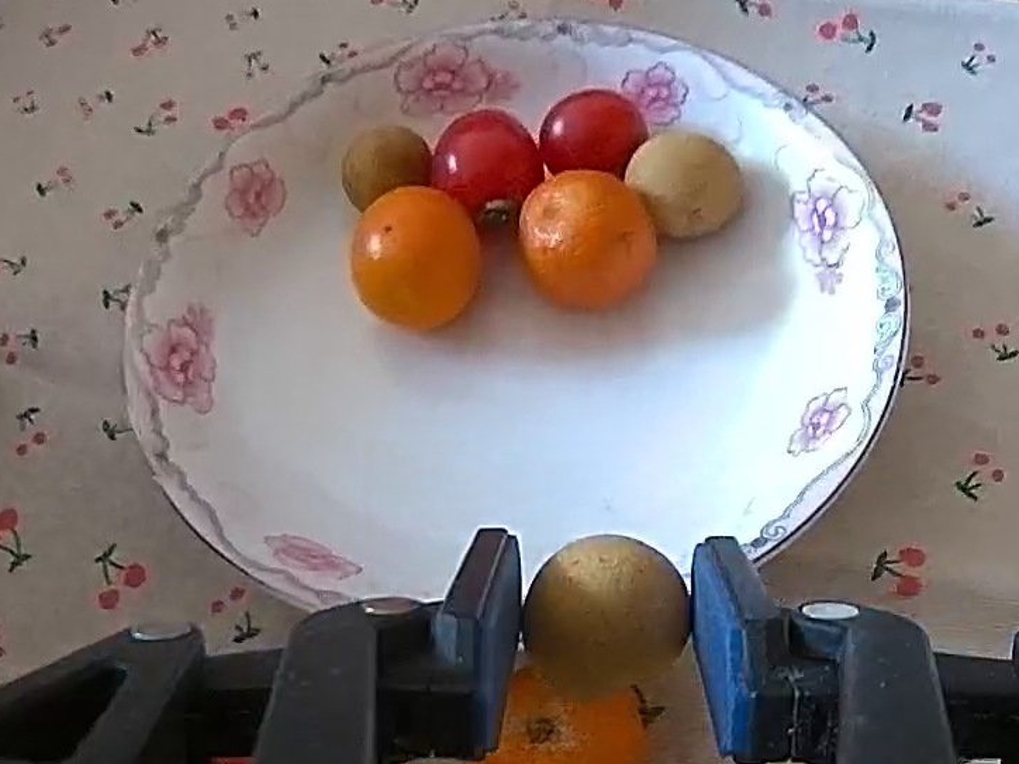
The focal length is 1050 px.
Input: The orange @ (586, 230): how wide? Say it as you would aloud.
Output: Three centimetres
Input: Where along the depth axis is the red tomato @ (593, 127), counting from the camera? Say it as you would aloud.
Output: Twenty-eight centimetres
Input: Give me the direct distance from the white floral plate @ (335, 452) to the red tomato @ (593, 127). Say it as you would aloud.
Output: Eleven centimetres
